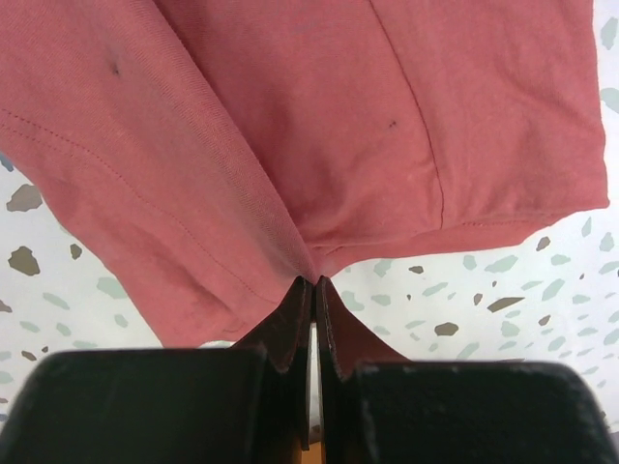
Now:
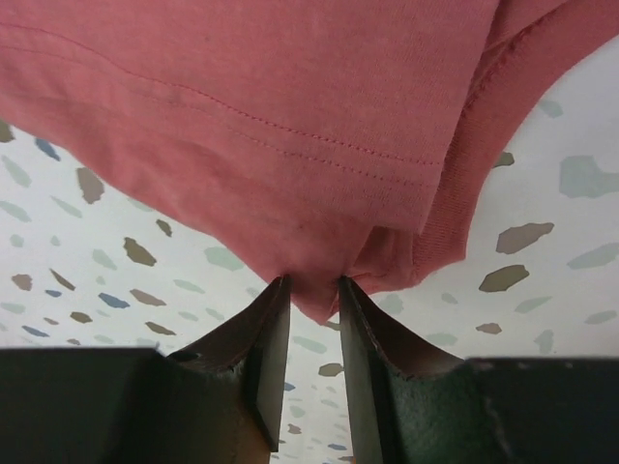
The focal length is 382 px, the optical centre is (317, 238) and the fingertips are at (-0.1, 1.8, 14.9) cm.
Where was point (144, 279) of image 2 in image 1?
[7, 284]
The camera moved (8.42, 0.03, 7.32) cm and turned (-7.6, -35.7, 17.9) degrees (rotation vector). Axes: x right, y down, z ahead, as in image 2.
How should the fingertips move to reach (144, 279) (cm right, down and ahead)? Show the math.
Match in image 1: (7, 284)
Lens distortion: small
With the camera's turn undone = (7, 284) rotated by (7.6, 35.7, -17.9) degrees = (308, 267)
Parallax in x = 308 - 144 = 164 px
Pixels from centre = 308 - 317 = -9 px
Depth = (focal length * move right - pixels from centre * move ahead) / parallax = (382 * 8.42 - (-9) * 7.32) / 164 = (3216.44 - (-65.88)) / 164 = 3282.32 / 164 = 20.0 cm
Right of the camera = (x - centre x) * depth / focal length = (144 - 317) * 20.0 / 382 = -9.1 cm
Down from the camera = (y - centre y) * depth / focal length = (279 - 238) * 20.0 / 382 = 2.1 cm
From the fingertips = (right, down, depth) - fingertips = (-9.1, 2.1, 20.0) - (-0.1, 1.8, 14.9) = (-9.0, 0.3, 5.1) cm
Between the fingers? no
